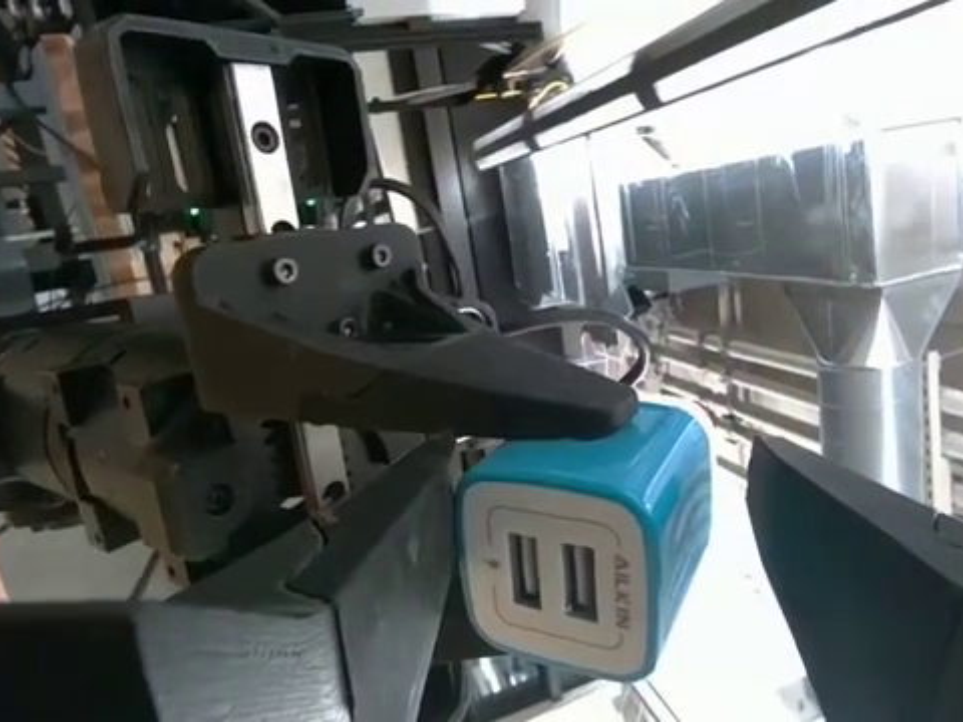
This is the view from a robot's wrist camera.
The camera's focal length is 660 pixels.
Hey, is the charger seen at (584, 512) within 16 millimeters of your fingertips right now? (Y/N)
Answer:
N
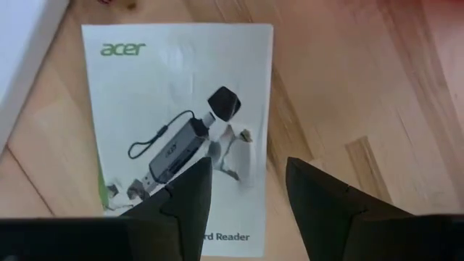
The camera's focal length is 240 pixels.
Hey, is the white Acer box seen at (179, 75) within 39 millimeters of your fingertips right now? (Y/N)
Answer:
N
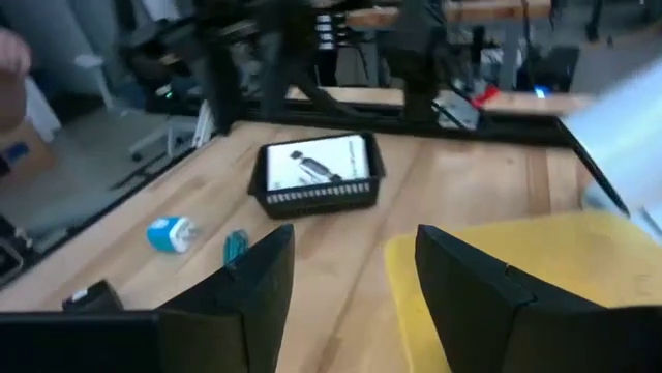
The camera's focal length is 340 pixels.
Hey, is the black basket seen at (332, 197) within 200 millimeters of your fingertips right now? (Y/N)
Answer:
N
